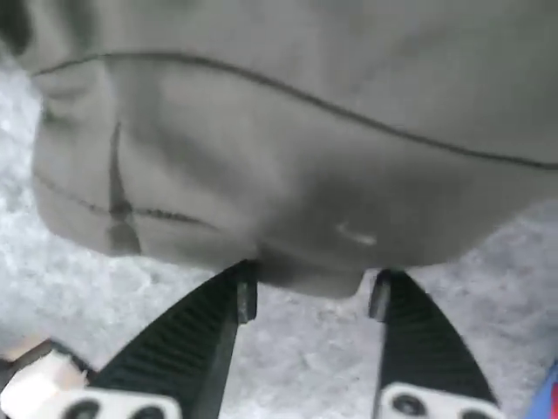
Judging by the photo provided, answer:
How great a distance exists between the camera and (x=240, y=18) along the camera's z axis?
9.1cm

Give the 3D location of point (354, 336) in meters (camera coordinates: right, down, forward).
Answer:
(0.026, 0.049, 0.153)

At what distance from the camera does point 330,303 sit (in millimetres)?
144

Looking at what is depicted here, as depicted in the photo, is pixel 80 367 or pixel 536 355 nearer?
pixel 536 355

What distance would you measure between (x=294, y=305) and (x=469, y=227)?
0.226 ft

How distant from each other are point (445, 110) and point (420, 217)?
0.105 ft

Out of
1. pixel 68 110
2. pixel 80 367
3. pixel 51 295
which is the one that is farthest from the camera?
pixel 80 367

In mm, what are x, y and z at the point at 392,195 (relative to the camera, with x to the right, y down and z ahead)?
(30, -4, 111)

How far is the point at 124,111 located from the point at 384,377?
9.5 cm

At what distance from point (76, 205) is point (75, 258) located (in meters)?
0.04

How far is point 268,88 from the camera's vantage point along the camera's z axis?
100 mm

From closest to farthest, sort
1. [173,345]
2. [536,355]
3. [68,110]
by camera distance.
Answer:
1. [173,345]
2. [68,110]
3. [536,355]

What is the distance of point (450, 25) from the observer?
84mm

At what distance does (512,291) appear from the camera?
0.411 ft

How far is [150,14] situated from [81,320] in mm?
145

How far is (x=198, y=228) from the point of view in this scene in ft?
0.44

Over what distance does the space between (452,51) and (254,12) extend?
0.04m

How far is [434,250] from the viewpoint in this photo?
0.12m

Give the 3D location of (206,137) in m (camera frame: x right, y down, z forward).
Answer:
(-0.023, -0.021, 0.112)

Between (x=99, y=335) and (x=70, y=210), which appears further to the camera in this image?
(x=99, y=335)

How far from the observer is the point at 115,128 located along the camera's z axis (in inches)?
4.48

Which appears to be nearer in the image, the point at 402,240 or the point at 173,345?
the point at 173,345

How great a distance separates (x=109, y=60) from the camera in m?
0.10
